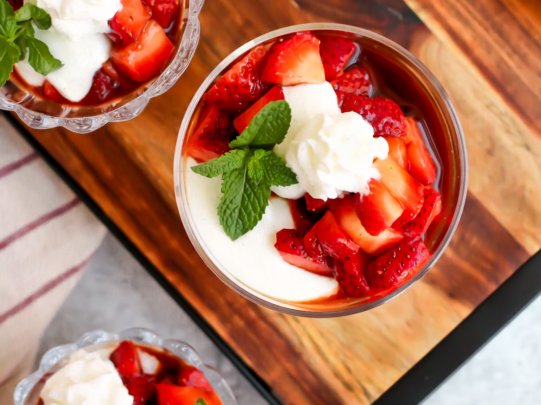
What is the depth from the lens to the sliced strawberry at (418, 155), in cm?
62.2
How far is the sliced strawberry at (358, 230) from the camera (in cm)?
60.1
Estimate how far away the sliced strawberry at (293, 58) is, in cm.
60.3
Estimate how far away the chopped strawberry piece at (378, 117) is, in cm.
60.4
